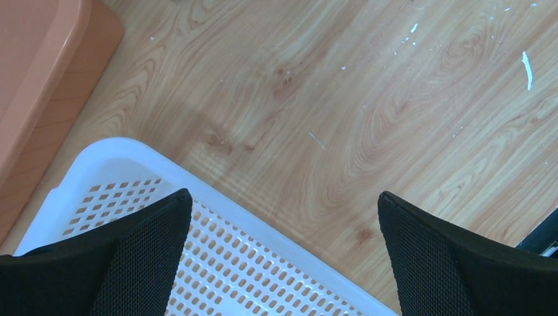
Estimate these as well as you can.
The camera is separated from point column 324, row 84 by 288 millimeters.
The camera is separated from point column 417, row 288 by 105 millimeters.
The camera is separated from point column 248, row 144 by 304 millimeters.
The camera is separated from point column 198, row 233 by 316 millimeters.
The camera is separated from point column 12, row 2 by 301 millimeters.
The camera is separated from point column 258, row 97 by 296 millimeters.
